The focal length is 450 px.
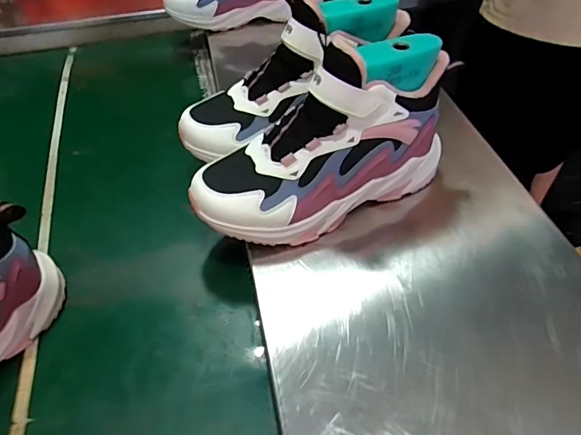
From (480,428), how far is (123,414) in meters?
0.281

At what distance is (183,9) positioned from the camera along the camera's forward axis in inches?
27.94

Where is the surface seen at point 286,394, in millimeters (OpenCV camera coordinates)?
(-4, 134, 338)

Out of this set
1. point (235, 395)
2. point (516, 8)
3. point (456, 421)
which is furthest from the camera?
point (516, 8)

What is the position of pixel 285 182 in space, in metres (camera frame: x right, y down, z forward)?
(-0.005, -0.032, 0.407)

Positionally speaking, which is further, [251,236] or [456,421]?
[251,236]

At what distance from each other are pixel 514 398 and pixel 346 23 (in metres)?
0.357

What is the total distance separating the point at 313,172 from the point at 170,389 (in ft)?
0.756

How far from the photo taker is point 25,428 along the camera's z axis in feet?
1.173

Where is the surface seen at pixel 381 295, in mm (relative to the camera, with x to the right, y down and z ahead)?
(78, 68, 396)

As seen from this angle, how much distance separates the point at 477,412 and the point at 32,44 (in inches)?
34.96

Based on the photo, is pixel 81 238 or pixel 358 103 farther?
pixel 81 238

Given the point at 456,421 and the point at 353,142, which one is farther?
the point at 353,142

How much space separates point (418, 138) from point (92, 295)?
1.185 feet

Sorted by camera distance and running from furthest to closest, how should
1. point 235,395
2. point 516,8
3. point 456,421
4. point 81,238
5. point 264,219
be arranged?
point 516,8 > point 81,238 > point 264,219 > point 235,395 > point 456,421

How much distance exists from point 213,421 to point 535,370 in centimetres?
25.5

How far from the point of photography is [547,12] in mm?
724

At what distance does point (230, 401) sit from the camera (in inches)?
14.49

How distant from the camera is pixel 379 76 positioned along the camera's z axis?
38.8cm

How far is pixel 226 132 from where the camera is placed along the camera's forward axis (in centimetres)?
47.3

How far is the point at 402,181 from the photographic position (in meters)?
0.459

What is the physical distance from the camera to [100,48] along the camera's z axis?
30.62 inches

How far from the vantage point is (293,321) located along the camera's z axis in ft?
1.255
